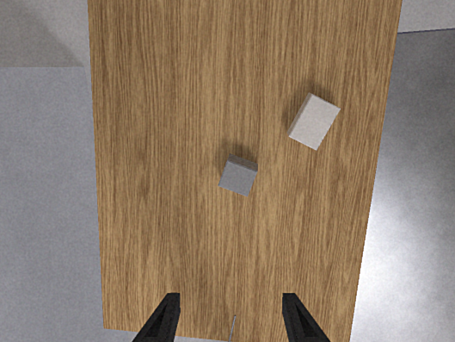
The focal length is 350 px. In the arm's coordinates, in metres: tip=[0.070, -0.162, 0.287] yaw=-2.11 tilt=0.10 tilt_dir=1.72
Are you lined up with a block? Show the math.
Block: at (238, 175)
Where the gripper would land: (250, 139)
Error right in the image ≈ -0.012 m
Error up in the image ≈ -0.036 m
Image right, in the arm's axes = (cos(yaw), sin(yaw)) = (cos(-2.11), sin(-2.11)) = (-0.513, -0.858)
Image up, in the arm's axes = (-sin(yaw), cos(yaw)) = (0.858, -0.513)
Move = error right × image right + error up × image up = -0.012 × (-0.513, -0.858) + (-0.036) × (0.858, -0.513) = (-0.025, 0.029) m
New position = tip + move = (0.070, -0.162) + (-0.025, 0.029) = (0.045, -0.133) m
Distance to move = √((-0.025)² + 0.029²) = 0.038 m
Lined up (within 0.02 m)? 0.038 ≥ 0.02, so no
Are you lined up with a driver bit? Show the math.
Driver bit: at (231, 331)
Where the gripper would land: (250, 139)
Error right in the image ≈ -0.023 m
Error up in the image ≈ -0.282 m
Image right, in the arm's axes = (cos(yaw), sin(yaw)) = (cos(-2.11), sin(-2.11)) = (-0.513, -0.858)
Image up, in the arm's axes = (-sin(yaw), cos(yaw)) = (0.858, -0.513)
Move = error right × image right + error up × image up = -0.023 × (-0.513, -0.858) + (-0.282) × (0.858, -0.513) = (-0.230, 0.164) m
New position = tip + move = (0.070, -0.162) + (-0.230, 0.164) = (-0.160, 0.002) m
Distance to move = √((-0.230)² + 0.164²) = 0.282 m
Lined up (within 0.02 m)? 0.282 ≥ 0.02, so no
